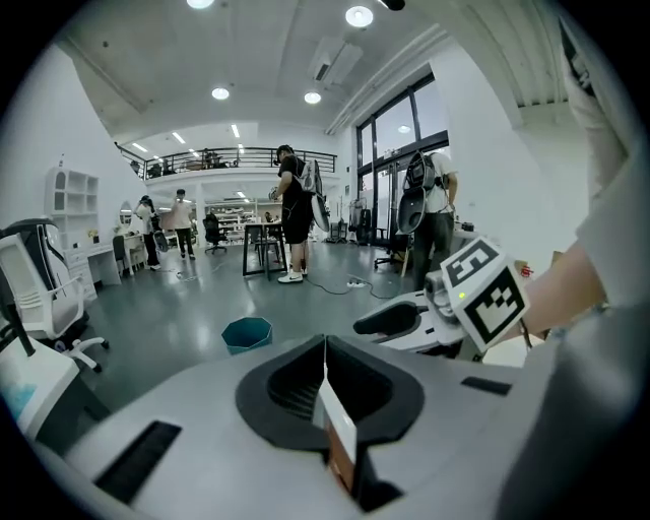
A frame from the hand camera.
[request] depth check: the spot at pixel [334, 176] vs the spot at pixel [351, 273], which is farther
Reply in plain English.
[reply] Between the spot at pixel [334, 176] and the spot at pixel [351, 273], the object deeper in the scene is the spot at pixel [334, 176].
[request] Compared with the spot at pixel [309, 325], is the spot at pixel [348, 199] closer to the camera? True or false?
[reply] False
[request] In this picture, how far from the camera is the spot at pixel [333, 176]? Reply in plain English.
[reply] The range from the camera to the spot at pixel [333, 176] is 590 cm.
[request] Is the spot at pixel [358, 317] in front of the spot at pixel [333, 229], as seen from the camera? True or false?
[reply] True
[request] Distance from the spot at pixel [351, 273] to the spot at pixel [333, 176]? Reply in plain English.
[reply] Straight-line distance, the spot at pixel [333, 176] to the spot at pixel [351, 273]: 509 cm.
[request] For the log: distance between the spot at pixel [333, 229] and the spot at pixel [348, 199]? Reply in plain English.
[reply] The spot at pixel [333, 229] and the spot at pixel [348, 199] sit about 132 cm from each other.
